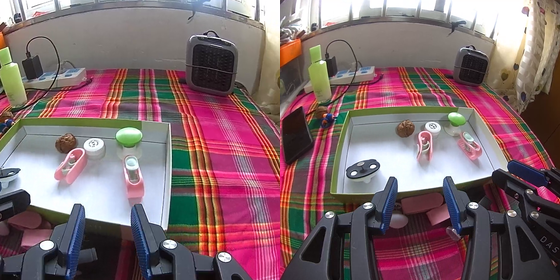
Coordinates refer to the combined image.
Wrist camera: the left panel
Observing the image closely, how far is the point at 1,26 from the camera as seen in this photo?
0.430 metres

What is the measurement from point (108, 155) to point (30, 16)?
0.659 m

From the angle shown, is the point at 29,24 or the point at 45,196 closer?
the point at 45,196

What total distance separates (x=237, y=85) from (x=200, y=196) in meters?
0.427

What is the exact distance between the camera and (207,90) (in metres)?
0.398

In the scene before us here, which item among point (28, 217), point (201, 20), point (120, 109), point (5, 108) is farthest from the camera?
point (201, 20)

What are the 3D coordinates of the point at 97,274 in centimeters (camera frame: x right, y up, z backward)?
(-3.3, -11.8, -12.9)

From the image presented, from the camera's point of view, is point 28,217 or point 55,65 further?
point 55,65

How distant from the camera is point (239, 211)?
7.10 inches

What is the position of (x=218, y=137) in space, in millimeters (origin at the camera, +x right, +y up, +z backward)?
(127, 7, -280)

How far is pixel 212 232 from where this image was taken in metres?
0.163

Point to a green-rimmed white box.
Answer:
(167,172)

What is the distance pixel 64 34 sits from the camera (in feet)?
1.724

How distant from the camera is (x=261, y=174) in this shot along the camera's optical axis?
0.223 metres

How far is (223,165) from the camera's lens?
0.234 metres

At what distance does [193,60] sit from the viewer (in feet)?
1.210

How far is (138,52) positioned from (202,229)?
1.837 feet

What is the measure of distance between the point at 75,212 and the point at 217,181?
0.572 feet

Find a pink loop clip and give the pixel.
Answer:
[70, 165]

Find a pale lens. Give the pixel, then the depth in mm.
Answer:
[132, 179], 193 mm
